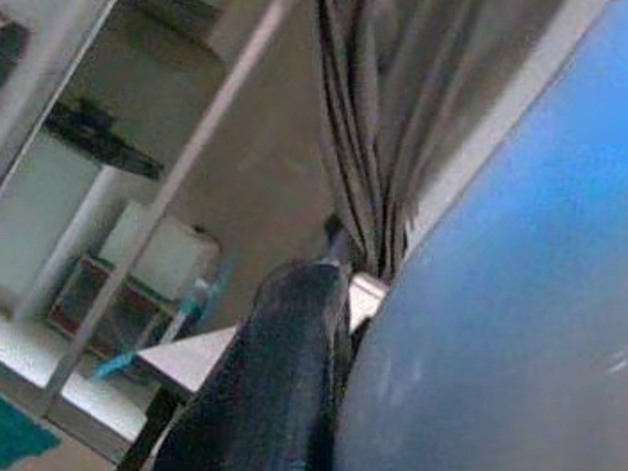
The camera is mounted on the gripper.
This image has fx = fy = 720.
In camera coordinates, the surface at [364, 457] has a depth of 59 mm.
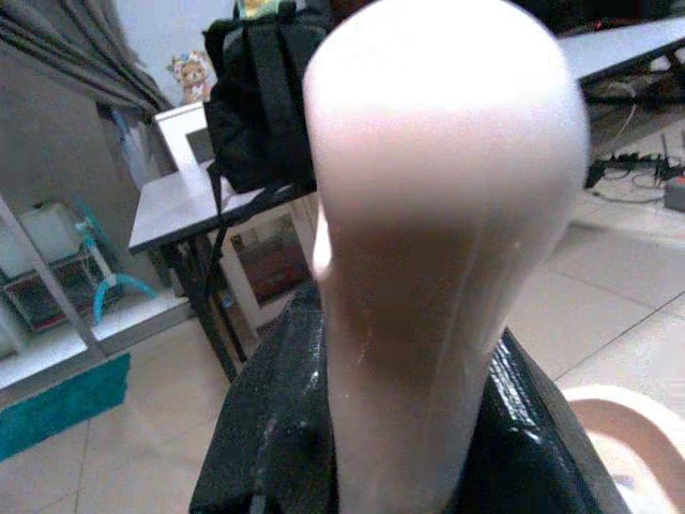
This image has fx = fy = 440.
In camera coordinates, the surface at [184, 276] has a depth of 818 mm.
